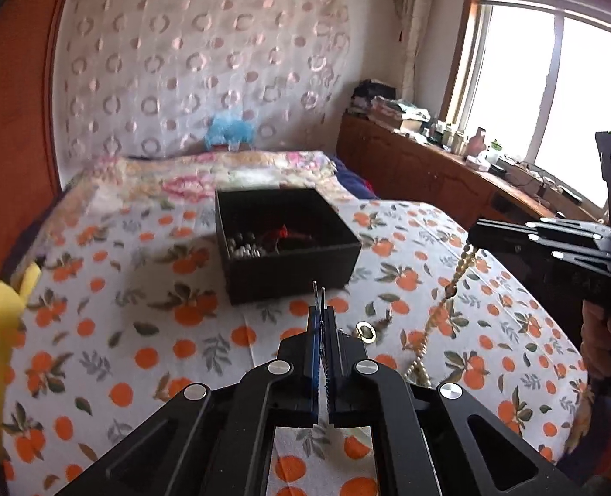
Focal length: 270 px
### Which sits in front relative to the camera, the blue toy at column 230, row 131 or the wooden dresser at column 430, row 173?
wooden dresser

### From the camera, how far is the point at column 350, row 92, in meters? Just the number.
2.02

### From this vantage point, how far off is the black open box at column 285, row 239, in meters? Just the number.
0.29

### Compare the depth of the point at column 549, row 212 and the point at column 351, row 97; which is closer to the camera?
point at column 549, row 212

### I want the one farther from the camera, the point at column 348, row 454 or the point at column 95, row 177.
point at column 95, row 177

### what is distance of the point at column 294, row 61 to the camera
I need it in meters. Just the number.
1.71

